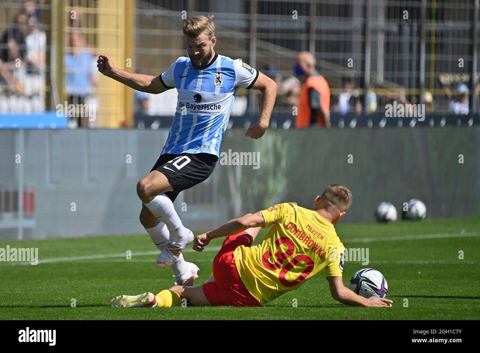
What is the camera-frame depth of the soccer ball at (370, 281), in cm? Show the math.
Edges: (349, 284), (387, 284)
True size across the line of sight ≈ 31.2 cm
Size in pixels = 387 - 349 = 38 px
Focal length ≈ 810 px
Distance from the camera = focal length * true size / size in pixels = 810 * 31.2 / 38 = 665.1 cm
